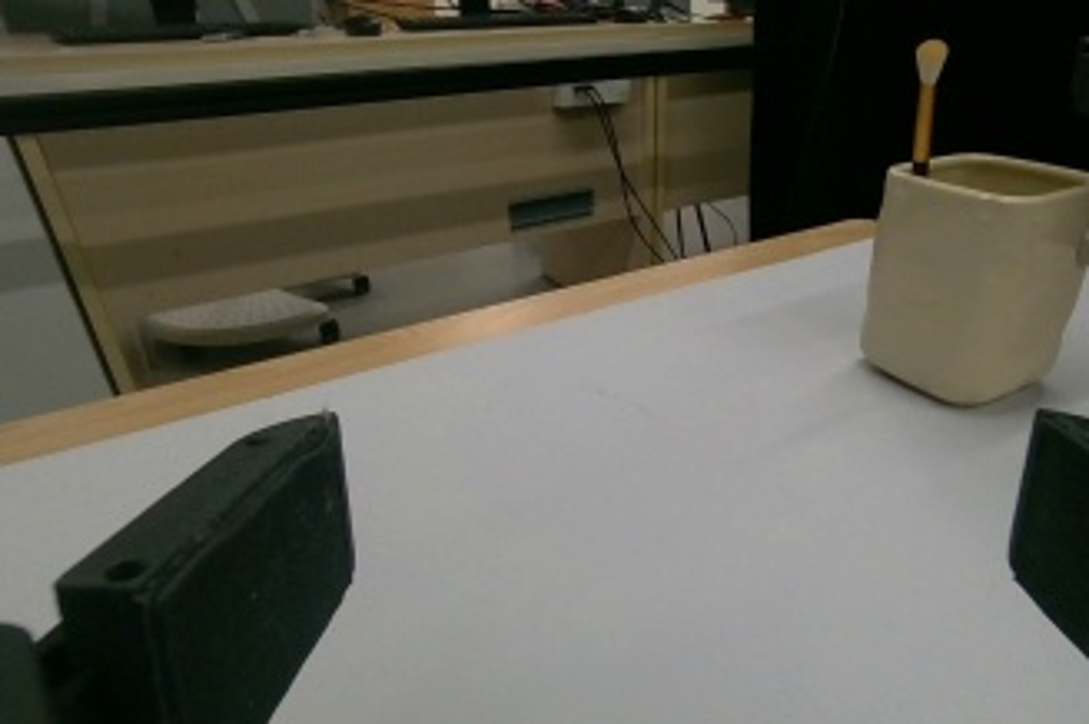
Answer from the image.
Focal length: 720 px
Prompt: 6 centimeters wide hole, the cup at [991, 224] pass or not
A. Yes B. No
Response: B. No

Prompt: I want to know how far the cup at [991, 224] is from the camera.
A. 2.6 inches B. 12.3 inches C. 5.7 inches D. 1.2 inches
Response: B. 12.3 inches

